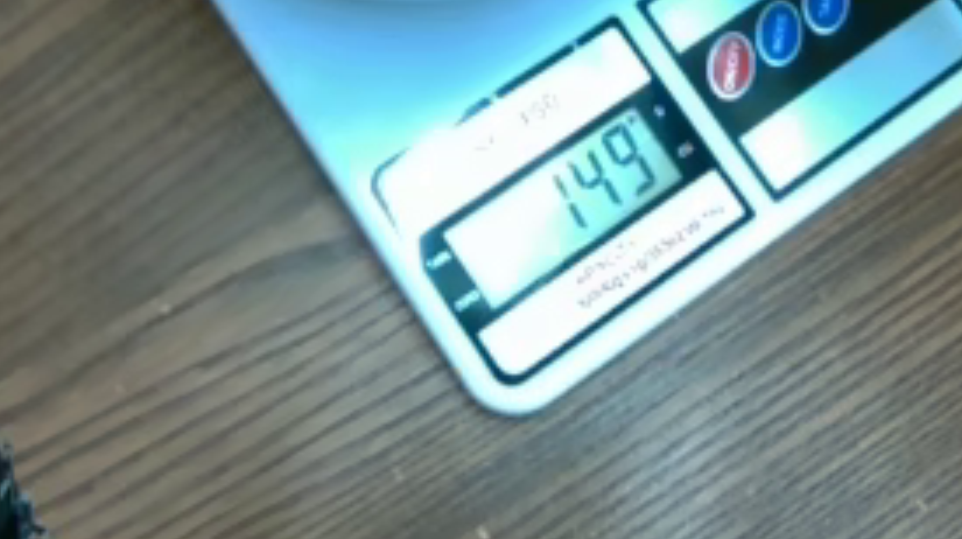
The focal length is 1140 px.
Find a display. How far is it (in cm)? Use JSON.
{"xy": [585, 190], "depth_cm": 25.3}
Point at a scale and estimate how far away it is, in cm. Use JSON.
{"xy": [585, 103], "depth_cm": 25.7}
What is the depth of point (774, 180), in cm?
25.9
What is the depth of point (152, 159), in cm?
26.8
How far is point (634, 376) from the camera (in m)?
0.259
